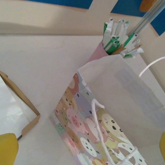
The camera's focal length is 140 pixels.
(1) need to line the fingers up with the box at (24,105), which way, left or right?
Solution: left
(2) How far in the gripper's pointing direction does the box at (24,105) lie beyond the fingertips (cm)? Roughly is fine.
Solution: 27
